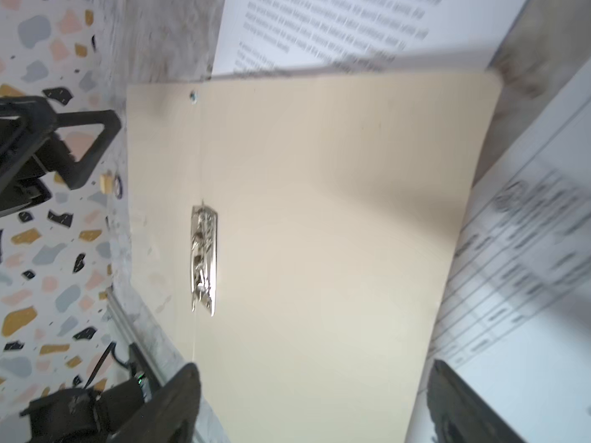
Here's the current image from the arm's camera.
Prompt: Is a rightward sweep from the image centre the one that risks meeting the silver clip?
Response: No.

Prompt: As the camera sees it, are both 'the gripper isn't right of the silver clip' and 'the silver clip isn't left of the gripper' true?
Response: No.

